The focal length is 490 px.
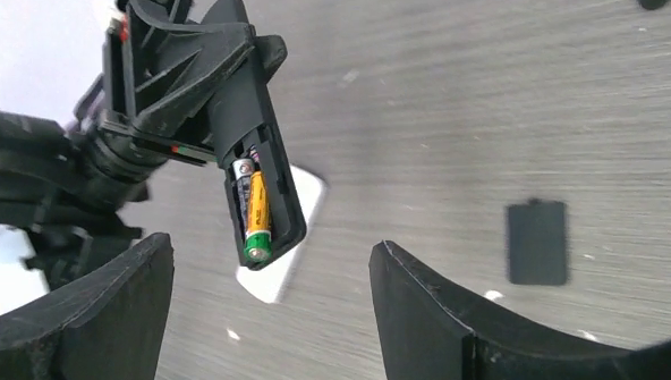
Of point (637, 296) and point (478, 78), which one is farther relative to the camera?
point (478, 78)

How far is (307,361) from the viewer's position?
1.490 feet

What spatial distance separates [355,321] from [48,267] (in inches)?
9.90

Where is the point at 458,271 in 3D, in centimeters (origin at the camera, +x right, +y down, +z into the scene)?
(9.2, 6.3, 38.6)

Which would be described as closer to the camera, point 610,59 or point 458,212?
point 610,59

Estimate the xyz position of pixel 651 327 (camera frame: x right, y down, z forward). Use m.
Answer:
(0.187, 0.082, 0.312)

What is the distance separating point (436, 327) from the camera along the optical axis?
91mm

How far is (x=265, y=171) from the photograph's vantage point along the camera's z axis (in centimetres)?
20.8

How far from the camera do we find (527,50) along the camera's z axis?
0.39m

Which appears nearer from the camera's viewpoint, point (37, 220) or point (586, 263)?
point (37, 220)

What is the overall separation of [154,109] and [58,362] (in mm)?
193

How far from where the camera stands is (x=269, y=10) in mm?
575

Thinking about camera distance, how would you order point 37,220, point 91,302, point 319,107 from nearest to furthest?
point 91,302 → point 37,220 → point 319,107

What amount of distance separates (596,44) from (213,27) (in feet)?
0.88

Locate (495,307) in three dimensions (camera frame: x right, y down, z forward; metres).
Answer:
(0.030, 0.023, 0.097)

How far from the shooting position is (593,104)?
1.157 ft

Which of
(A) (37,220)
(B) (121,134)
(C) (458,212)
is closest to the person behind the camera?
(B) (121,134)

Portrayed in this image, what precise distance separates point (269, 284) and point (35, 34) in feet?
1.81

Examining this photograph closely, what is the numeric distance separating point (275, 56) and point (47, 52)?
2.110 feet

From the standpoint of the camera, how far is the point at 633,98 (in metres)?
0.34

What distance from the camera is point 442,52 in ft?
1.41

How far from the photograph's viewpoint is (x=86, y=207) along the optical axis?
330mm

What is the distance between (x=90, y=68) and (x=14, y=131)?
553 mm
